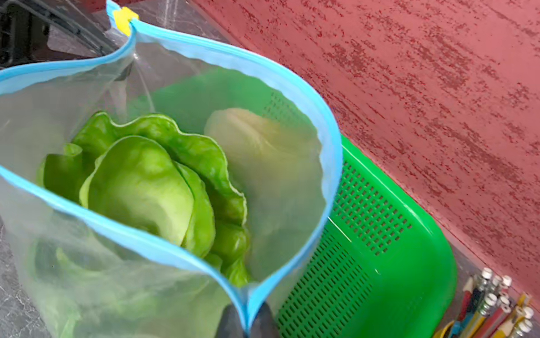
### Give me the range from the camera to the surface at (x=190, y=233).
It's 159 mm away.

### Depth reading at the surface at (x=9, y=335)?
It's 352 mm away.

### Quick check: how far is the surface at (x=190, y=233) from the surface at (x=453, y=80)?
475 mm

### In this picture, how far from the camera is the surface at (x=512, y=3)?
It's about 435 mm away.

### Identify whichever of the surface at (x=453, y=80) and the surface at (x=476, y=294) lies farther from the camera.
That would be the surface at (x=453, y=80).

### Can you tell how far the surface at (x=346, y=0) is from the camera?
Roughly 562 mm from the viewpoint.

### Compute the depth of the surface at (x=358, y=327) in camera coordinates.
466 mm, roughly.

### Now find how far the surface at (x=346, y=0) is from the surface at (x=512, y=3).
214 mm or so.

